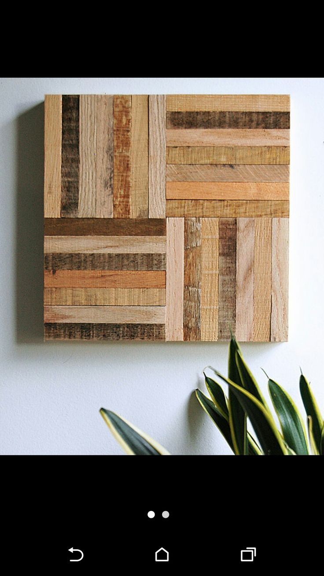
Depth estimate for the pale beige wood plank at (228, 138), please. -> roughly 96.0cm
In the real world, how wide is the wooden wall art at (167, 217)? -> roughly 35.8cm
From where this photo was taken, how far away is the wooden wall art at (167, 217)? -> roughly 96.5cm
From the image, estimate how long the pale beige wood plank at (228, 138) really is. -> roughly 15.4cm
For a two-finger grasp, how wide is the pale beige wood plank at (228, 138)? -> roughly 2.2cm
